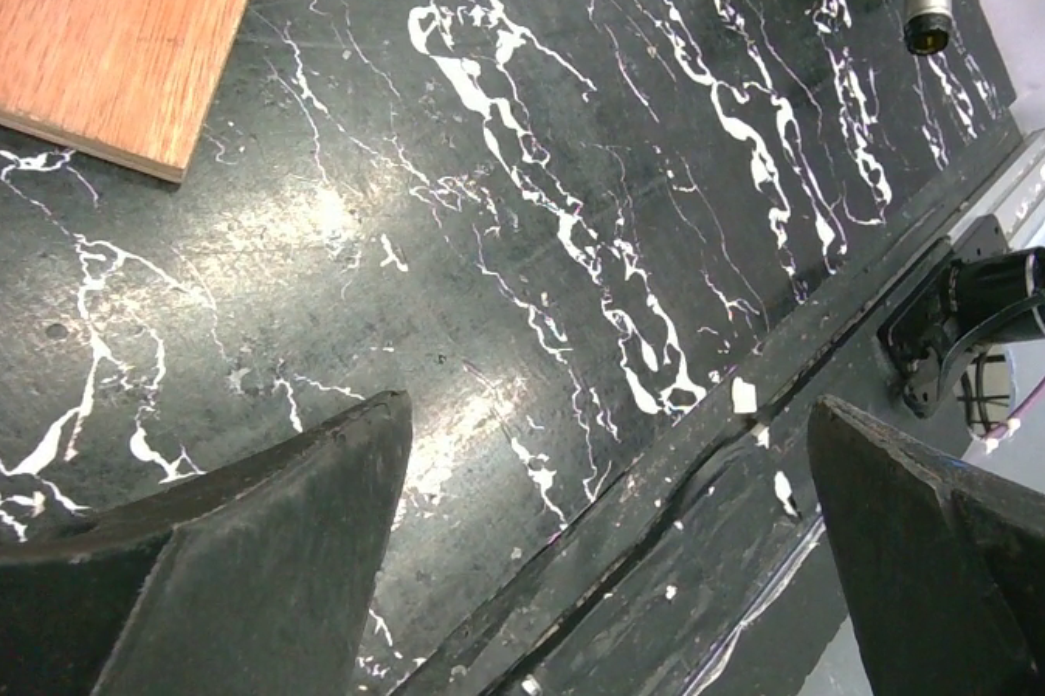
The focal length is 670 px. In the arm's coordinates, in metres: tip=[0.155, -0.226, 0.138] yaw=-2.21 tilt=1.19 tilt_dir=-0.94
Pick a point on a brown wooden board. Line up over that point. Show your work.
Brown wooden board: pixel (101, 25)
Going straight down, the gripper lands at: (409, 434)
Gap right in the picture ≈ -0.109 m
Gap up in the picture ≈ 0.117 m
Picture right, in the arm's axes = (cos(yaw), sin(yaw)) = (cos(-2.21), sin(-2.21)) = (-0.597, -0.803)
Picture up, in the arm's axes = (-sin(yaw), cos(yaw)) = (0.803, -0.597)
Move = gap right × picture right + gap up × picture up = -0.109 × (-0.597, -0.803) + 0.117 × (0.803, -0.597) = (0.159, 0.018) m
Target = tip + move = (0.155, -0.226) + (0.159, 0.018) = (0.314, -0.208) m
Distance to move = √(0.159² + 0.018²) = 0.160 m
Lined up already (within 0.02 m)? 0.160 ≥ 0.02, so no
